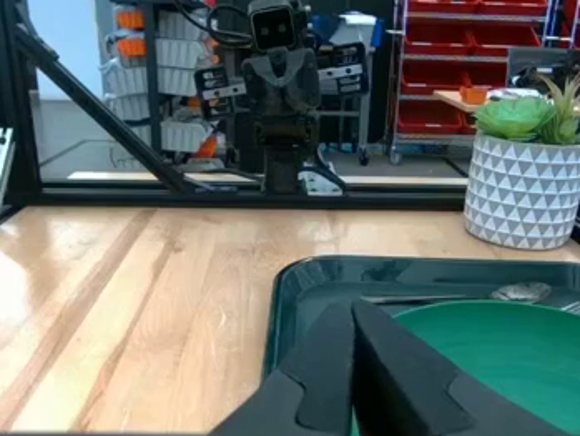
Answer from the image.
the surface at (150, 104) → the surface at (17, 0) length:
1944 millimeters
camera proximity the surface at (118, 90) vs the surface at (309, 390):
the surface at (309, 390)
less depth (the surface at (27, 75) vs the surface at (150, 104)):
the surface at (27, 75)
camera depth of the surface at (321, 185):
770 millimeters
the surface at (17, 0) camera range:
670 millimeters
